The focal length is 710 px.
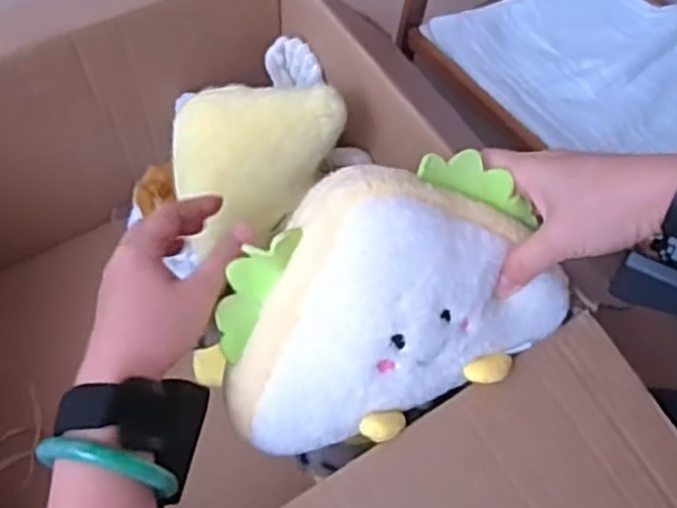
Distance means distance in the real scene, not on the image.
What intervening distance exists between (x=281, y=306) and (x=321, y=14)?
0.996 feet

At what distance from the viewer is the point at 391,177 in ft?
1.298

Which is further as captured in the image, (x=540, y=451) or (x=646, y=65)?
(x=646, y=65)

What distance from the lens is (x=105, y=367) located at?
377mm

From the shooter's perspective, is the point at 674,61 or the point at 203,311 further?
the point at 674,61

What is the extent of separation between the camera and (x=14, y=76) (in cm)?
57.9

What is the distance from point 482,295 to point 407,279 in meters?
0.051

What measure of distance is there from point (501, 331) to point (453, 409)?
0.180 ft

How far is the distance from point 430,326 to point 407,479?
0.090 meters

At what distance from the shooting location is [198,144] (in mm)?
552

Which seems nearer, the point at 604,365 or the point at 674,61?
the point at 604,365

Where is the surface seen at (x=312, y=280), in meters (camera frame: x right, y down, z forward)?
(-0.014, 0.015, 0.389)

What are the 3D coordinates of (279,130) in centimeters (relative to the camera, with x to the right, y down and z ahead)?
(-4.6, -9.5, 54.9)

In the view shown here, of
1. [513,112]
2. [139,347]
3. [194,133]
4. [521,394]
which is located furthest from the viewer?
[513,112]

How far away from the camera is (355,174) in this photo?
401 millimetres

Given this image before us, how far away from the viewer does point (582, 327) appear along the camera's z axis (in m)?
0.456

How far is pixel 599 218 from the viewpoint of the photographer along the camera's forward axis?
38.2 cm

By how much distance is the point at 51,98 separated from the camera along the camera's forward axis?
2.023 ft

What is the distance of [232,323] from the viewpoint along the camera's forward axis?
422 millimetres

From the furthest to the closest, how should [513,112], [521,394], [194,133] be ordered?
1. [513,112]
2. [194,133]
3. [521,394]

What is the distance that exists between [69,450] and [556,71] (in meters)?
0.718

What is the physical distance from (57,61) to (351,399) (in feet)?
1.262

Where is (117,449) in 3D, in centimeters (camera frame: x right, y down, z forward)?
(-11.1, 9.8, 35.9)
